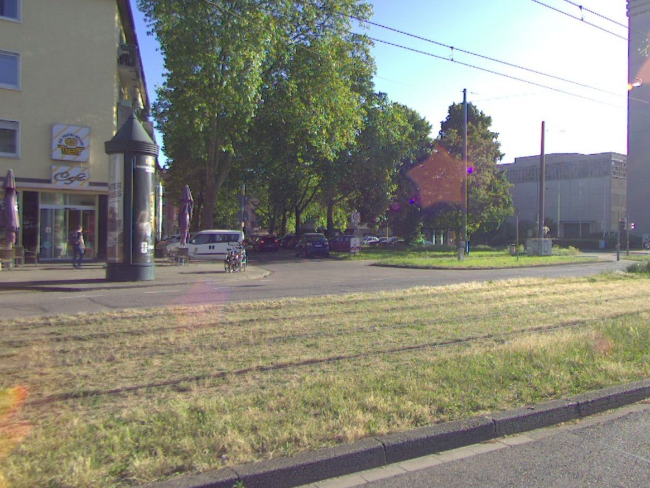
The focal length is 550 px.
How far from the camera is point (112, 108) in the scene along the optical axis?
27.2 meters

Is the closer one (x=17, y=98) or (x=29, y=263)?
(x=29, y=263)

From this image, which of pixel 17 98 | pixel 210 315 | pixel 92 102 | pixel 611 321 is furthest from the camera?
pixel 92 102

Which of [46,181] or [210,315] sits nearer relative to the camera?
[210,315]

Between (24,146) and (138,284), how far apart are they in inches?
533

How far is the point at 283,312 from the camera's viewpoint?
28.4 ft

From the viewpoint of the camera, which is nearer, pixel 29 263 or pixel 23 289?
pixel 23 289

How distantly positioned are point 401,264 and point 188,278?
35.9ft

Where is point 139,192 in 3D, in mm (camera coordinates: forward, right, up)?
(18162, -6039, 1621)

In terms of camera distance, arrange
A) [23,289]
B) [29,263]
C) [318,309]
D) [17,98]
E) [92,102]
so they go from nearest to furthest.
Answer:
[318,309] < [23,289] < [29,263] < [17,98] < [92,102]

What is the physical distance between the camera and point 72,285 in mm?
14913

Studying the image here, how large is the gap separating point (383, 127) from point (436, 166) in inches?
465

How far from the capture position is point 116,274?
684 inches

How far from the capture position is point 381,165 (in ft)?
159

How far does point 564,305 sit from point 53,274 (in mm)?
14395

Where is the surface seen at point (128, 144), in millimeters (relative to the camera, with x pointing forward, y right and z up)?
(17910, -6312, 3096)

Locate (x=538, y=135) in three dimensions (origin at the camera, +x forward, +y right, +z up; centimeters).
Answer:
(4612, 1834, 887)

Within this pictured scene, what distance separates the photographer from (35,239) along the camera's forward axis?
82.8 feet

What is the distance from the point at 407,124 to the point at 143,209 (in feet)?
133

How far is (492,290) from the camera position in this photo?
1240 cm

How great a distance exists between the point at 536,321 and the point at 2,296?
1104 centimetres

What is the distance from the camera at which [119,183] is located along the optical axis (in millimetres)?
17984

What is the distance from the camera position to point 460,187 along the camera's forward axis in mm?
40601
